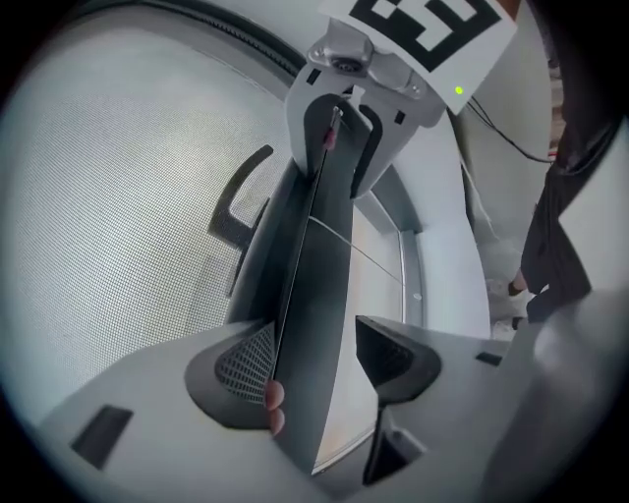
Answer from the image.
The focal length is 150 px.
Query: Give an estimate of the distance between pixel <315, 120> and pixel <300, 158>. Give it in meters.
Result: I get 0.039 meters.
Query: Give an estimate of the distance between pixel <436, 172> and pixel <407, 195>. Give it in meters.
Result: I get 0.149 meters.
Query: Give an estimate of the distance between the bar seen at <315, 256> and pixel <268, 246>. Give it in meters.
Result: I get 0.038 meters.
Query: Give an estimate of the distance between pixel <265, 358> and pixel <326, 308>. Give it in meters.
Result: I get 0.059 meters.
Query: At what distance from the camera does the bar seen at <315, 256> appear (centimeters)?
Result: Looks like 11.5 centimeters.
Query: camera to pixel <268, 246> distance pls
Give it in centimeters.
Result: Looks like 9.5 centimeters.
